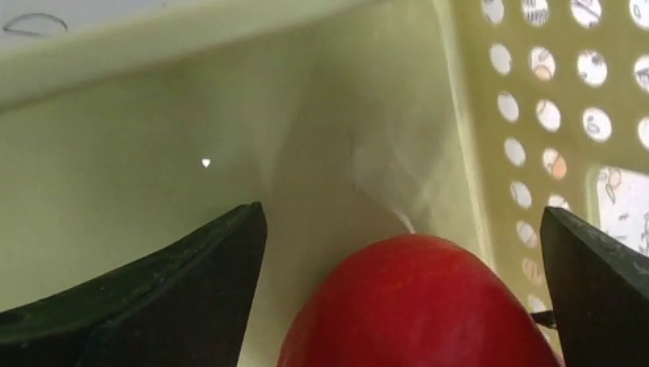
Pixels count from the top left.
Of point x=55, y=315 and point x=250, y=217, the camera is closer to point x=55, y=315.
The depth of the red fruit at x=420, y=353 is 124 mm.
The range from the camera to point x=412, y=320 is 129 mm.
Comparing point x=464, y=287 and point x=363, y=97, the more distant object is point x=363, y=97.
Point x=490, y=318 lies at roughly 130 mm from the camera.
